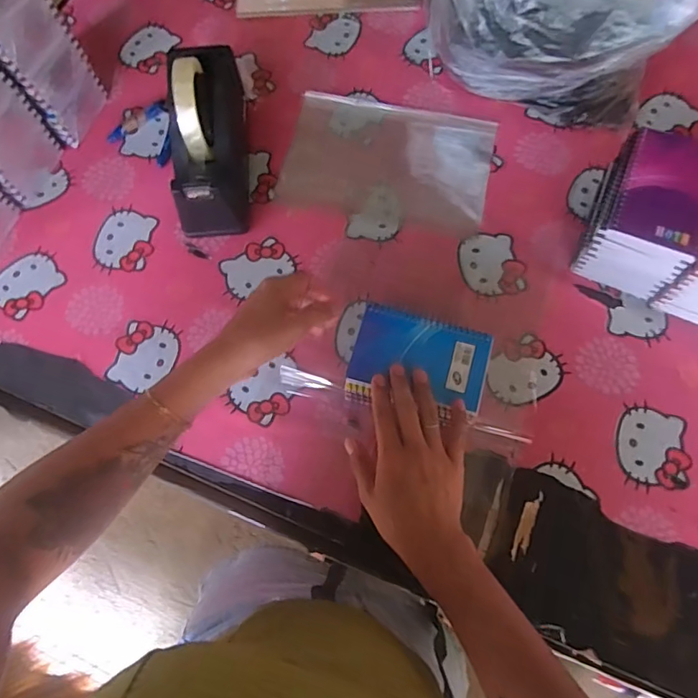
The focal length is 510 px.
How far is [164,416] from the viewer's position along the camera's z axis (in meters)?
0.413

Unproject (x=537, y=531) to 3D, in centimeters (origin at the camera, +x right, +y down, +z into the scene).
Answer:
(18.9, 18.3, 51.5)

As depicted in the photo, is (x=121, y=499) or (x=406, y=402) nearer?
(x=121, y=499)

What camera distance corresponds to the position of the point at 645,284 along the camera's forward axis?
0.563 meters

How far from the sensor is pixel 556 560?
50.8 cm

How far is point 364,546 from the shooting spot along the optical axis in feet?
1.690

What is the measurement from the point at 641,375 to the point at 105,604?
4.554ft

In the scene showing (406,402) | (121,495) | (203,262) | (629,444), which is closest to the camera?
(121,495)

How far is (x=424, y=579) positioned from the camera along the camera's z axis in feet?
1.376

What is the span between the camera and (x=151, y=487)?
142.2cm

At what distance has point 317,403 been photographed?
21.98 inches

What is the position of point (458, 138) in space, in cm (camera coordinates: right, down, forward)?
(14.3, -27.5, 66.5)

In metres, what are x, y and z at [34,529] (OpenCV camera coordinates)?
(-0.214, 0.123, 0.349)

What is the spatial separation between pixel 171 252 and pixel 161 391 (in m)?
0.258

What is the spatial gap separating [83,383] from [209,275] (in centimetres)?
18.5

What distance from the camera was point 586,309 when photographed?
1.912 ft

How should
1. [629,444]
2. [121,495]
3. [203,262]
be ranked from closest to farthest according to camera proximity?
[121,495], [629,444], [203,262]

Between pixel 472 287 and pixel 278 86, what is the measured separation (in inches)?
15.11

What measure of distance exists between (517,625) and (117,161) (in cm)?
68.0

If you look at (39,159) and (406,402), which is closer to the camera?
(406,402)

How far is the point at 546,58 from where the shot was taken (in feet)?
1.803

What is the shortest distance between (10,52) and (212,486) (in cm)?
50.7

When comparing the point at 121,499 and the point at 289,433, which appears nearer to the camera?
the point at 121,499
